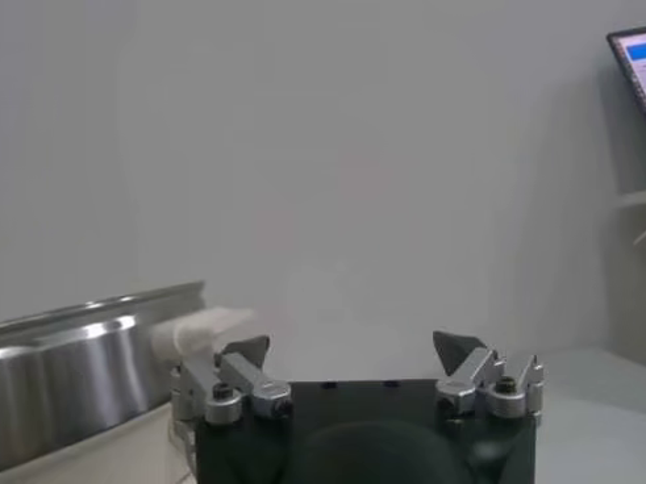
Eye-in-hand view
line length the surface at (426, 86) to the surface at (271, 240): 33.3 cm
distance camera to the surface at (632, 396): 44.1 cm
the surface at (257, 215) distance to camera: 67.7 cm
distance from the surface at (612, 286) to the surface at (341, 371): 43.3 cm
lens-to-surface at (612, 286) distance: 63.5 cm
camera-to-surface at (271, 240) distance: 67.5 cm
